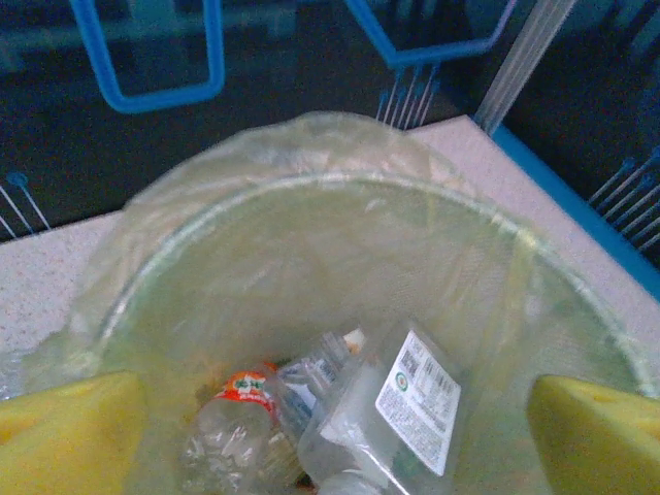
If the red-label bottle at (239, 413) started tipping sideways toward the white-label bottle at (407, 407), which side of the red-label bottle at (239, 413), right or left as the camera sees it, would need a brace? right
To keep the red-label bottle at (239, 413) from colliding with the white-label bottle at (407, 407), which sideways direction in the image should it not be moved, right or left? right
